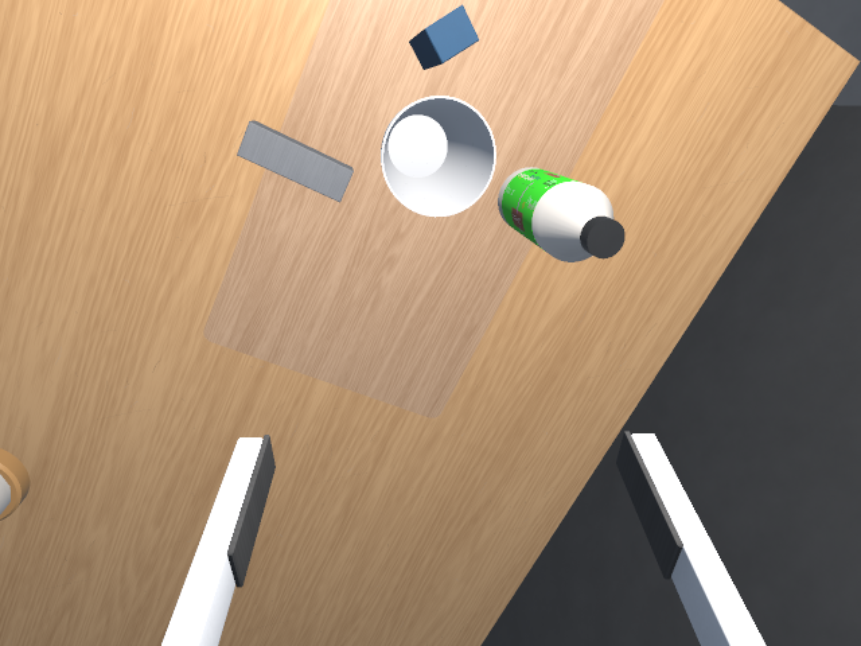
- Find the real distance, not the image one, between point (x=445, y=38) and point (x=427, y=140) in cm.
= 12.3
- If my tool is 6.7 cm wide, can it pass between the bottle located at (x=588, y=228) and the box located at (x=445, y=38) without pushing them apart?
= yes
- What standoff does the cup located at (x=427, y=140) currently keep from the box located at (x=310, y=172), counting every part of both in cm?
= 3.0
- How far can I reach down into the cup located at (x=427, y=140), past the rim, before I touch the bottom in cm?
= 11.9
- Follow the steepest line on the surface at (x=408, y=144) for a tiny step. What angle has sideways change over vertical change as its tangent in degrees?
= 90
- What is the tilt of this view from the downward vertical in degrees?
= 23
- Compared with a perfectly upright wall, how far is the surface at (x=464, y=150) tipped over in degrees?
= 8
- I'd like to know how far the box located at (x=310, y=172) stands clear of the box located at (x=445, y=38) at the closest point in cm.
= 11.1
